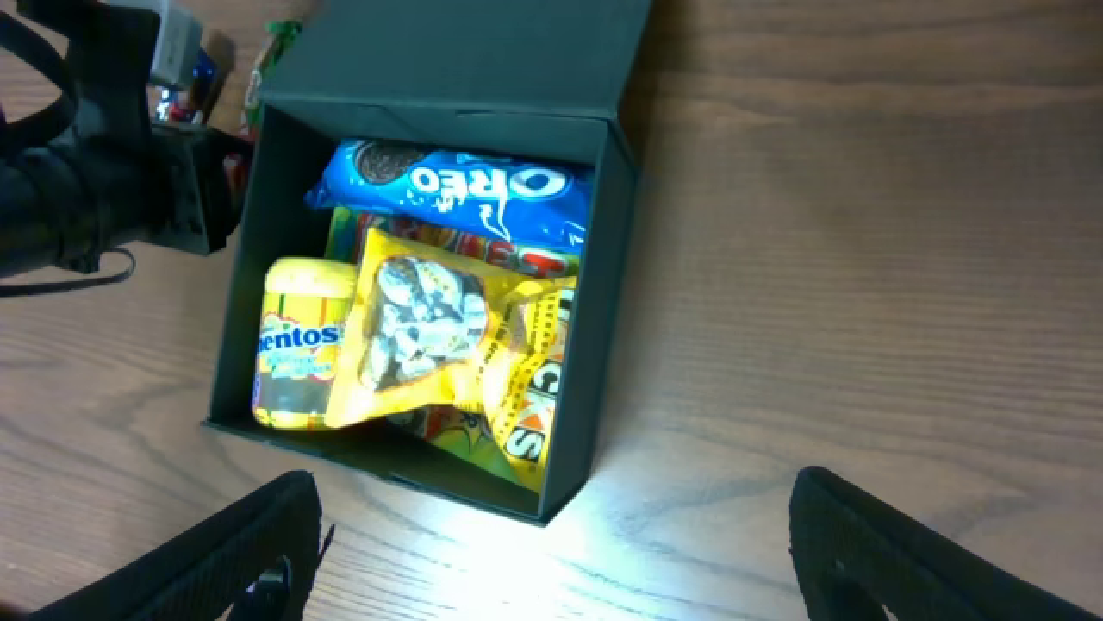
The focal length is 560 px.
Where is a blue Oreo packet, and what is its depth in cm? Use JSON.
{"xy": [510, 199], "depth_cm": 29.4}
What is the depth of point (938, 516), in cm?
26.5
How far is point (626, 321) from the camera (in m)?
0.316
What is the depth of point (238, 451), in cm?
39.0
